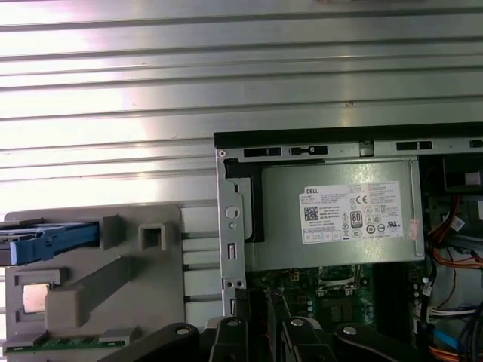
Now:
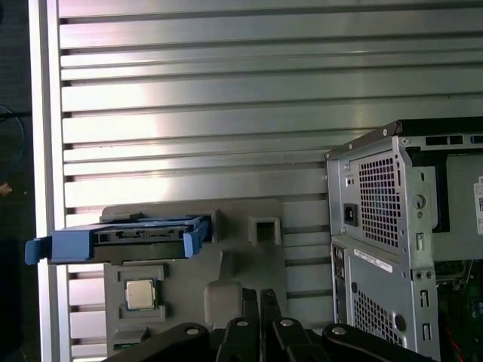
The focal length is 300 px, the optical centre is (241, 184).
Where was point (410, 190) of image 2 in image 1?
[222, 201]
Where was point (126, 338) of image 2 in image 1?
[19, 342]
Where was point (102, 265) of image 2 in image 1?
[4, 269]
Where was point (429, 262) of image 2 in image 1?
[240, 271]
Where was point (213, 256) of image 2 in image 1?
[112, 260]
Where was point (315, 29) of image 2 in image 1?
[217, 38]
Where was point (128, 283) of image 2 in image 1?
[25, 287]
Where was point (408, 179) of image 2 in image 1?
[221, 190]
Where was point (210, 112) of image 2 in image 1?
[112, 120]
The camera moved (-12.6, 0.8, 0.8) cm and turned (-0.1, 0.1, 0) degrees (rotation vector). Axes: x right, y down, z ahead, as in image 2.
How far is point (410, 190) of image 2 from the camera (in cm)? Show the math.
Same point in image 1: (222, 201)
Lens distortion: small
With the camera's turn undone = (222, 201) rotated by (0.1, -0.1, 0) degrees = (221, 200)
Shift in x = 221 - 410 = -189 px
Pixels from centre = 221 - 241 = -20 px
Depth = (focal length * move right - pixels from centre * move ahead) / shift = (300 * (-12.6) - (-20) * 0.8) / (-189) = (-3780 - (-16)) / (-189) = -3764 / (-189) = 19.9 cm
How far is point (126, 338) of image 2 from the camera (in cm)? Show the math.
Same point in image 1: (19, 342)
Lens distortion: small
With the camera's turn undone = (19, 342) rotated by (0.1, -0.1, 0) degrees = (18, 342)
Shift in x = 18 - 126 = -108 px
Pixels from centre = 18 - 241 = -223 px
Depth = (focal length * move right - pixels from centre * move ahead) / shift = (300 * (-12.6) - (-223) * 0.8) / (-108) = (-3780 - (-178.4)) / (-108) = -3601.6 / (-108) = 33.3 cm
